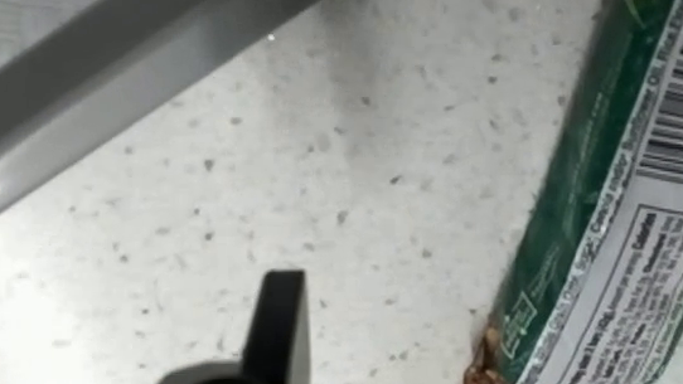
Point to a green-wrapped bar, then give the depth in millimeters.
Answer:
[664, 183], 187 millimeters

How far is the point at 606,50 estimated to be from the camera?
0.621 feet

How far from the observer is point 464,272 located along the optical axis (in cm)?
22.2

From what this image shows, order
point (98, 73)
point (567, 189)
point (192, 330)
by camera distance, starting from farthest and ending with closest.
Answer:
point (192, 330) > point (567, 189) > point (98, 73)

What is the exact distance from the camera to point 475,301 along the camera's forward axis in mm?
226

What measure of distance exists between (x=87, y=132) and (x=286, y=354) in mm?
72

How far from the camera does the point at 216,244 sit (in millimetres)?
210

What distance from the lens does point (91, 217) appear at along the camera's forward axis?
204mm

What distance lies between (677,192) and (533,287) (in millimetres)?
39

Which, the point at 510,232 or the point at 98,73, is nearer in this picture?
the point at 98,73

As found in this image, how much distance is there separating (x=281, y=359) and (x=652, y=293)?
105 mm

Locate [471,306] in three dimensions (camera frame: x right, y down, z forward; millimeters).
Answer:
(32, 28, 226)

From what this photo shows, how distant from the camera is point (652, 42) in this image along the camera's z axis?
177 millimetres

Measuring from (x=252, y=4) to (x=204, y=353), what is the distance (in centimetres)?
9.2

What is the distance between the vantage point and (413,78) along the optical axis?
0.199 meters

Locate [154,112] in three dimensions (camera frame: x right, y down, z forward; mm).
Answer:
(-39, -17, 195)

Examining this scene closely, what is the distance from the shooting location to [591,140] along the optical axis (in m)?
0.190
